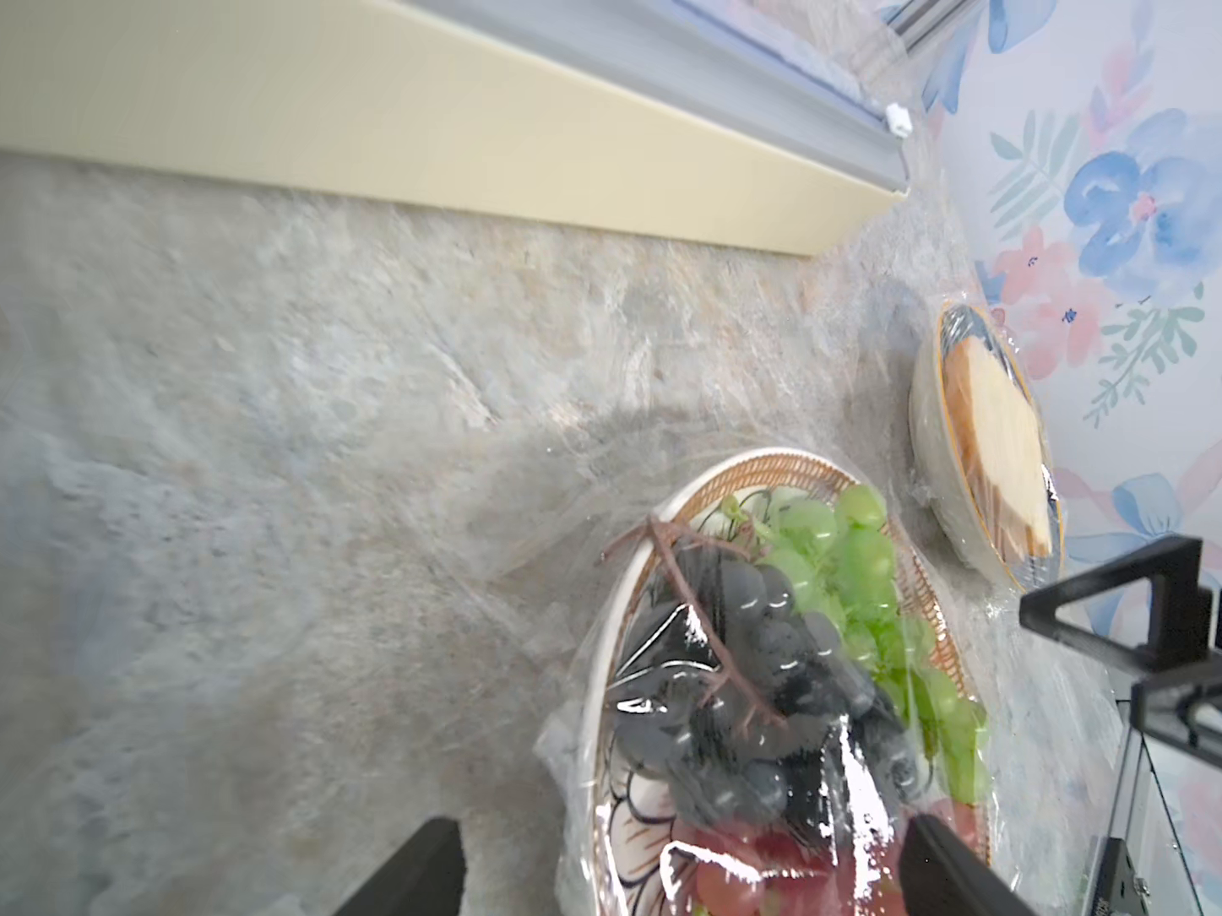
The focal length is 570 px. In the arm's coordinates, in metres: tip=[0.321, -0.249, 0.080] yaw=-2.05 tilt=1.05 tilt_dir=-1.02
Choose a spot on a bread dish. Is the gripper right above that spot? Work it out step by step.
Bread dish: pixel (940, 457)
Spot straight below the gripper: (599, 822)
Error right in the picture ≈ 0.235 m
Error up in the picture ≈ 0.161 m
Picture right, in the arm's axes = (cos(yaw), sin(yaw)) = (cos(-2.05), sin(-2.05)) = (-0.461, -0.887)
Picture up, in the arm's axes = (-sin(yaw), cos(yaw)) = (0.887, -0.461)
Move = error right · picture right + error up · picture up = 0.235 · (-0.461, -0.887) + 0.161 · (0.887, -0.461) = (0.034, -0.283) m
Goal = tip + move = (0.321, -0.249) + (0.034, -0.283) = (0.355, -0.532) m
Length of the move = √(0.034² + (-0.283)²) = 0.285 m
Lined up (within 0.02 m)? 0.285 ≥ 0.02, so no
